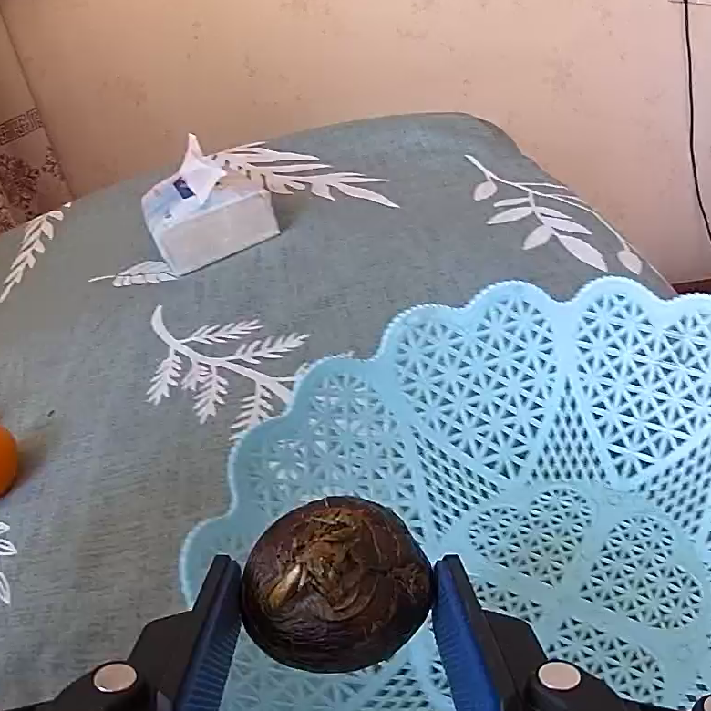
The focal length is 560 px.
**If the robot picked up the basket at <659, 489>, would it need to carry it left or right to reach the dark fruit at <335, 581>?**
left

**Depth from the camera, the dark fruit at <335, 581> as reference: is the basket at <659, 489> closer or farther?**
farther

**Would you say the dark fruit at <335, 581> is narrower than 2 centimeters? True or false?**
false

